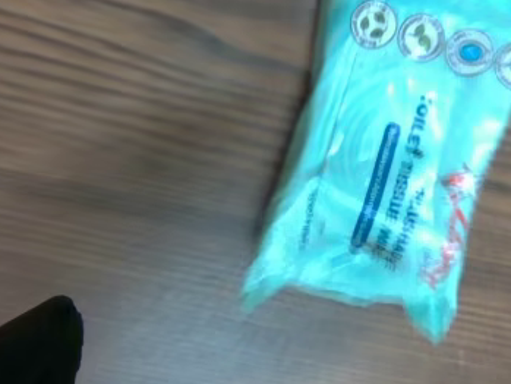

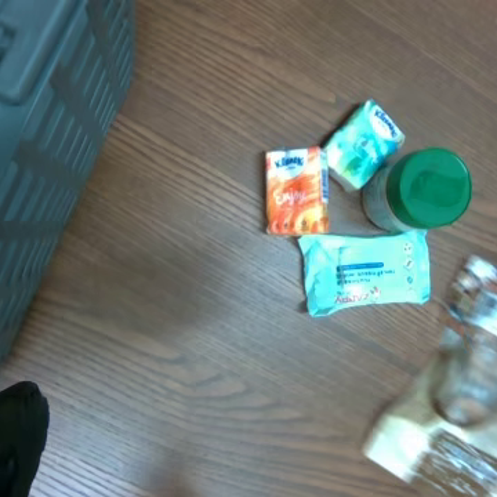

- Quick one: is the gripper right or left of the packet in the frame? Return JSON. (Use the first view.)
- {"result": "left"}
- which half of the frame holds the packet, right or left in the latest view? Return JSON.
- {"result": "right"}
